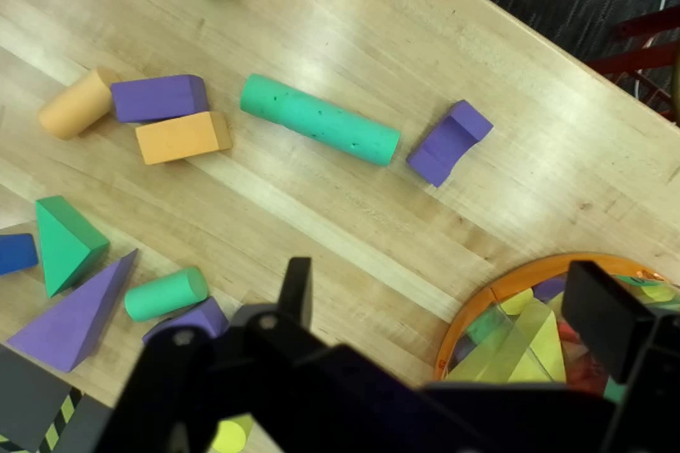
With x increasing to the right across the image, is the x-coordinate of the green cylinder at (271, 101) less than that of the purple block at (151, 99)?
=> No
Listing them right to left as the camera sees them, which should I name first, the purple block at (151, 99) or the green cylinder at (271, 101)?
=> The green cylinder
